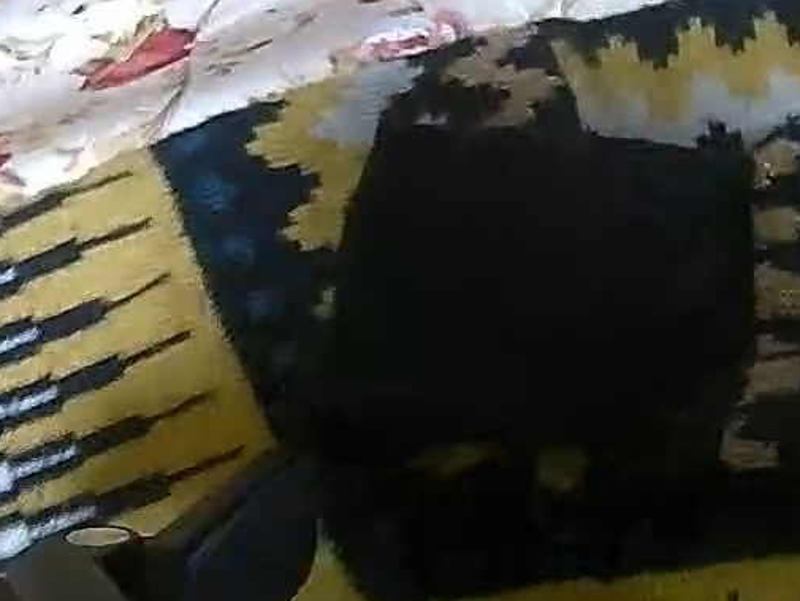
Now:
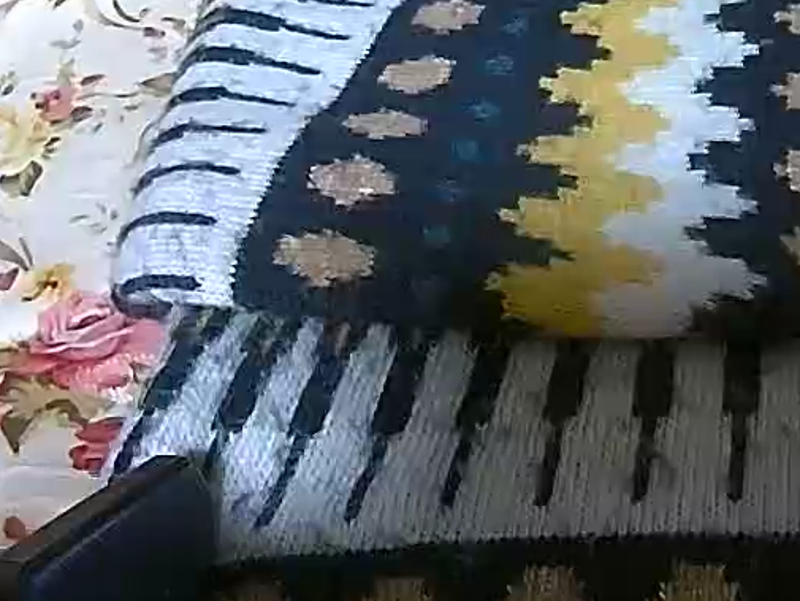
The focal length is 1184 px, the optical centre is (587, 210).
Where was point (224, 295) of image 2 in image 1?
out of view
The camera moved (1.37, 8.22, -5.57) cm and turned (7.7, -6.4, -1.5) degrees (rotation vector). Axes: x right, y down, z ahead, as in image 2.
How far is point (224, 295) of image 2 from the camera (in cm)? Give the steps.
In image 1: out of view, so can't triangulate
Estimated depth: about 14.8 cm
